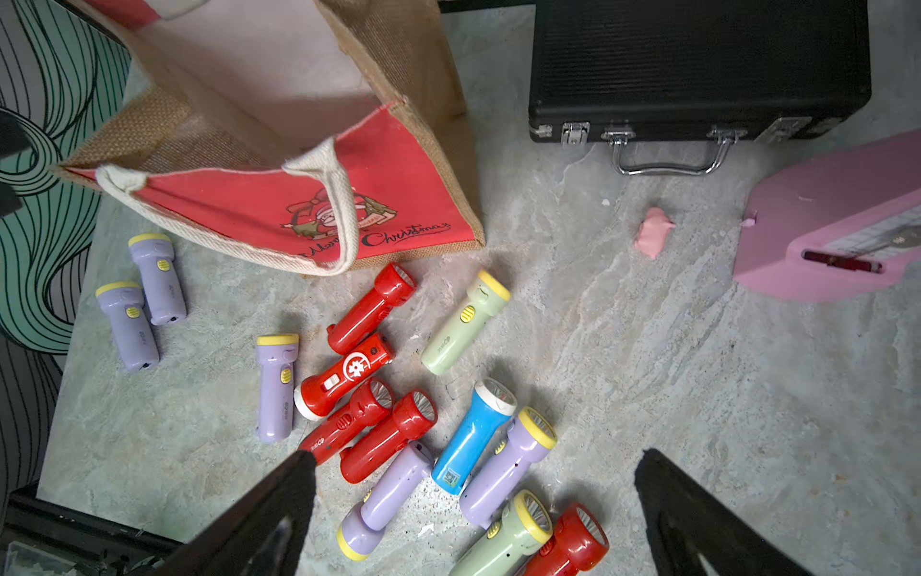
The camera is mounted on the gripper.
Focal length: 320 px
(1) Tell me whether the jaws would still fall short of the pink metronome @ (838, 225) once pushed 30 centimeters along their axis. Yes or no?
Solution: No.
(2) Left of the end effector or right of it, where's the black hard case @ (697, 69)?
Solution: Right.
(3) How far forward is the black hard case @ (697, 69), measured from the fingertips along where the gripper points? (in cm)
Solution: About 31.2 centimeters.
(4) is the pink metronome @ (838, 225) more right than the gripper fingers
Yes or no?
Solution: Yes.
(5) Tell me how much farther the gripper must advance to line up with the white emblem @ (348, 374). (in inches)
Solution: About 9.2 inches.
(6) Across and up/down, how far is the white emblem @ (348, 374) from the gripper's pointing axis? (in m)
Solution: Left by 0.142 meters, down by 0.170 meters.
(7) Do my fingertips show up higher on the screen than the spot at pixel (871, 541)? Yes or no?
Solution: Yes.
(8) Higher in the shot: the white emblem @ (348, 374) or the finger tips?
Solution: The white emblem @ (348, 374).
